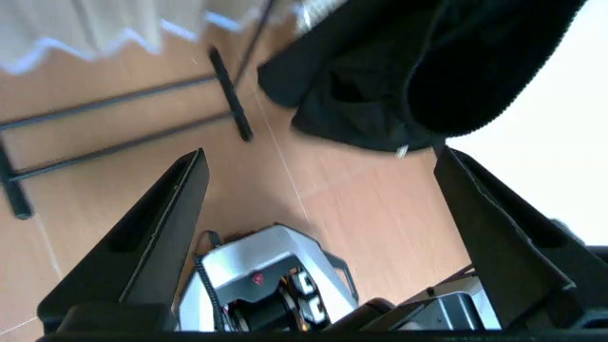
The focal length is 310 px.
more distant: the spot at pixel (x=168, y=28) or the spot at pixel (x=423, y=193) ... spot at pixel (x=423, y=193)
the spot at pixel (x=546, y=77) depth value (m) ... 1.14
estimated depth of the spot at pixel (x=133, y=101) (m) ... 1.11
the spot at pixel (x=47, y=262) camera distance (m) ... 0.92
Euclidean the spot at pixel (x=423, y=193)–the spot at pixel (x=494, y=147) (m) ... 0.37
